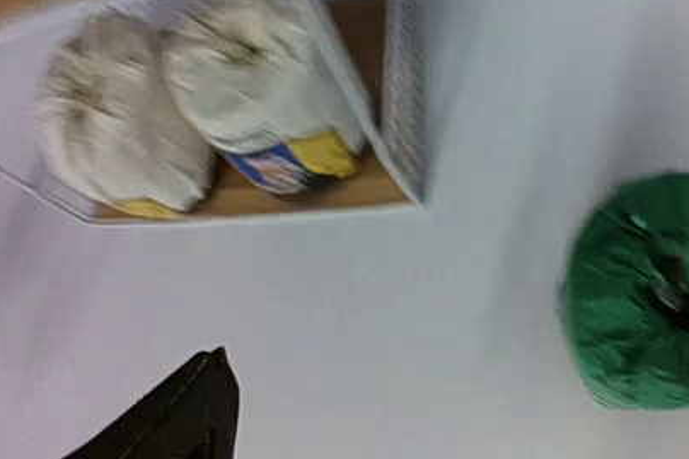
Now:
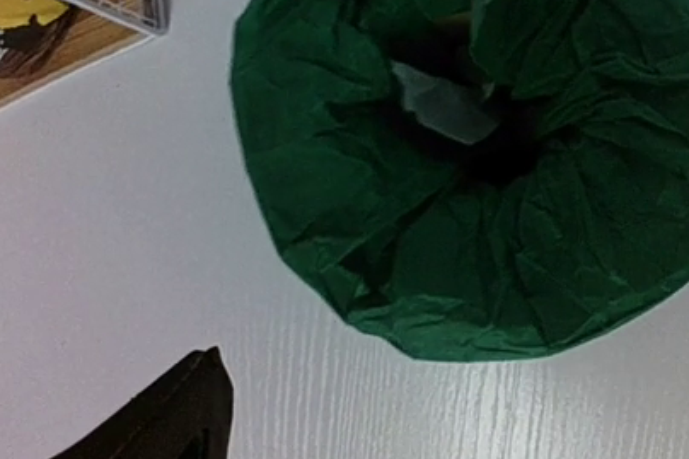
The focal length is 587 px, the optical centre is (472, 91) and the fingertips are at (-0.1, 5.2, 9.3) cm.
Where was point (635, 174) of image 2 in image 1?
out of view
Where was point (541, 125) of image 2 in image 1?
out of view
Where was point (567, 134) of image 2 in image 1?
out of view
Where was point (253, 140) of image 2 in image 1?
[579, 293]
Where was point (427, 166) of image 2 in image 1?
[660, 317]
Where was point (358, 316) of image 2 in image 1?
[616, 378]
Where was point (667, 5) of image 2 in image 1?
out of view
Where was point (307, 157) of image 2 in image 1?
[616, 306]
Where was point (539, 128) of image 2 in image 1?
out of view
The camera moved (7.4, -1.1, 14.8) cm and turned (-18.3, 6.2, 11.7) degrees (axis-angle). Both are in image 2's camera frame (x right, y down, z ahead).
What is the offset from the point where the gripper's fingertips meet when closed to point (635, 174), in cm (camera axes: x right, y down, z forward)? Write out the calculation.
Same point in image 1: out of view, so can't triangulate
Depth ~ 10.7 cm
Right of the camera ~ 3.1 cm
Down from the camera ~ 1.6 cm
From the fingertips = (right, down, depth) - fingertips = (3.1, 1.6, 10.7) - (-0.1, 5.2, 9.3) = (3.2, -3.6, 1.4) cm
Between the fingers? no
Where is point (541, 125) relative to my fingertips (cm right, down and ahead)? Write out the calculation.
Same point in image 1: out of view, so can't triangulate
Depth ~ 11.4 cm
Right of the camera = (x - centre x) * depth / focal length = (541 - 472) * 11.4 / 587 = 1.3 cm
Down from the camera = (y - centre y) * depth / focal length = (125 - 91) * 11.4 / 587 = 0.7 cm
From the fingertips = (right, down, depth) - fingertips = (1.3, 0.7, 11.4) - (-0.1, 5.2, 9.3) = (1.4, -4.5, 2.1) cm
Between the fingers? no
